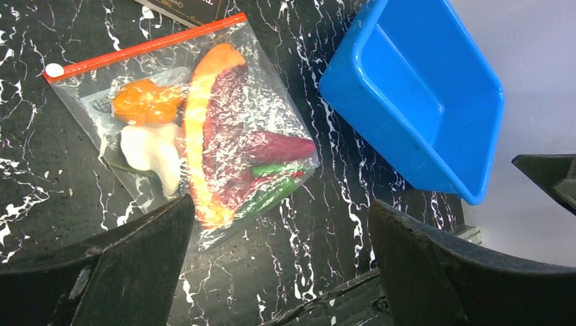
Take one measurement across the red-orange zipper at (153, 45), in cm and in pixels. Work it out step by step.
Actual size ≈ 26.9 cm
Endpoints: (44, 78), (246, 17)
Size in pixels = √((246 − 44)² + (78 − 17)²) = 211 px
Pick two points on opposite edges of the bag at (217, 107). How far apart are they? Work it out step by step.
Actual size ≈ 27.6 cm
Endpoints: (110, 167), (277, 75)
Size in pixels = √((277 − 110)² + (167 − 75)²) = 191 px
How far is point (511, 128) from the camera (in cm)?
66.8
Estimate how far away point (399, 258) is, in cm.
10.7
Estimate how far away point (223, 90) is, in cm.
39.4
